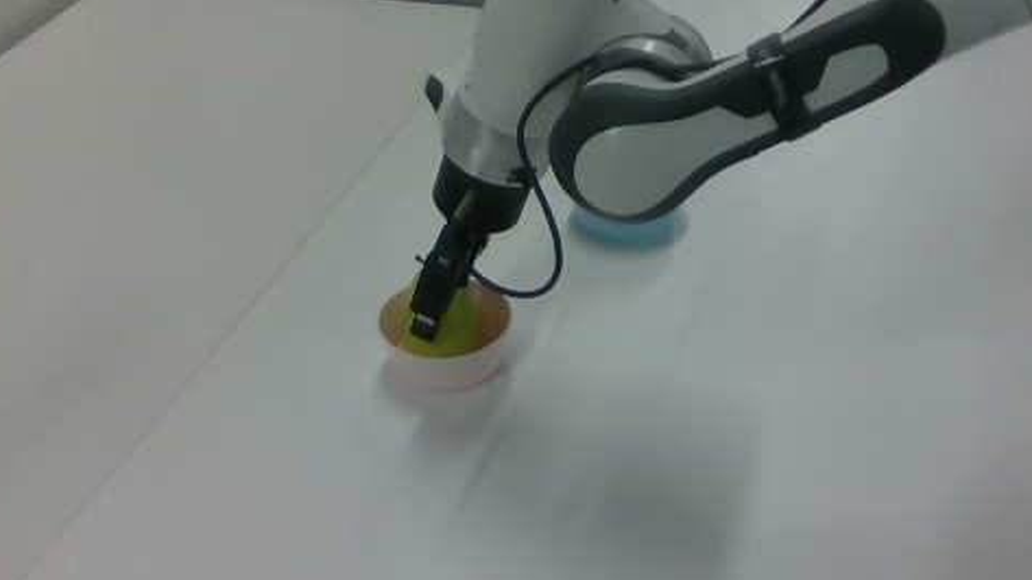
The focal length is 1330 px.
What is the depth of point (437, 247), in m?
1.08
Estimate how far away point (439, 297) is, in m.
1.05
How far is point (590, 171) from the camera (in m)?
0.87
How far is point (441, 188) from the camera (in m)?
1.04
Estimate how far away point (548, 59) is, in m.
0.93
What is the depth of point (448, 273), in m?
1.03
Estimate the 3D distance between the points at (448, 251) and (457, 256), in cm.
1.4
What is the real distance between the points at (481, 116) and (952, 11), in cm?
32.9
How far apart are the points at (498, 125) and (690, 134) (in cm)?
16.8
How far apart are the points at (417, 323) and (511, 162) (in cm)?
17.7
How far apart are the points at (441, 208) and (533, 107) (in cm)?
12.7
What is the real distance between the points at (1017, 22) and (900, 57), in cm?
8.6
